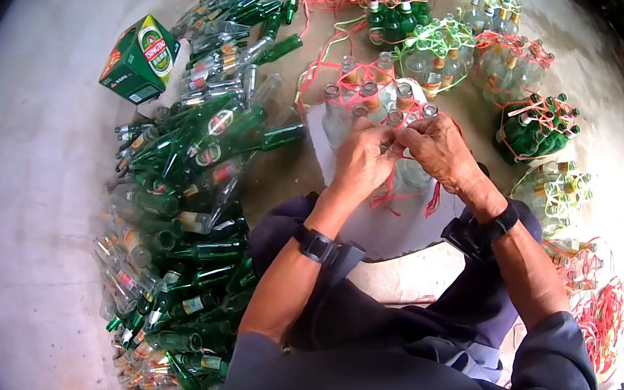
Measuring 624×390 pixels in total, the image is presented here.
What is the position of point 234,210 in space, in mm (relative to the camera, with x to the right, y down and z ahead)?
(-280, 51, 905)

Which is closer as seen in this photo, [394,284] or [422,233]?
[422,233]

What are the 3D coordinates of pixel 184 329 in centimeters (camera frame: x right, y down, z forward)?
(-44.2, 42.9, 71.0)

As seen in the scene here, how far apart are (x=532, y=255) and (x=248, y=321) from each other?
37.4 centimetres

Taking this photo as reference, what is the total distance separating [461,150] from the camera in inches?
9.95

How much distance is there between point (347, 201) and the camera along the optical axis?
1.103 ft

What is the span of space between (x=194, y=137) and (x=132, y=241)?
39.2cm

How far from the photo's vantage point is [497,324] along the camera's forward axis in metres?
0.32

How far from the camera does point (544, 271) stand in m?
0.20

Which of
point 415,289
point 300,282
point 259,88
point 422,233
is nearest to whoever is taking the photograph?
point 300,282

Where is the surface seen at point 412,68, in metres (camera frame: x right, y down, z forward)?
(0.305, -0.409, 0.717)

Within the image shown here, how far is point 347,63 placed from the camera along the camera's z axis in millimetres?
420

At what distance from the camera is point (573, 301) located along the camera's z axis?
21.78 inches

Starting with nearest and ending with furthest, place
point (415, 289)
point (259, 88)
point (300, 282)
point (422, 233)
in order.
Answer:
point (300, 282) → point (422, 233) → point (415, 289) → point (259, 88)

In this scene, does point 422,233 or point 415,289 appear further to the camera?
point 415,289

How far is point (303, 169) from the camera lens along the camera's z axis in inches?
37.45

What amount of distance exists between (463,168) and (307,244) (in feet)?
0.69

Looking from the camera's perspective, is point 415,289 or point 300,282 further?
point 415,289

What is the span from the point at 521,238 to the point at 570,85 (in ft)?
3.91

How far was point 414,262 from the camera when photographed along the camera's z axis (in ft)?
2.52

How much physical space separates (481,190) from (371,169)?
0.466 ft

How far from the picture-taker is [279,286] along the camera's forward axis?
0.32 meters

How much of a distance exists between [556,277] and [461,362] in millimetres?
208
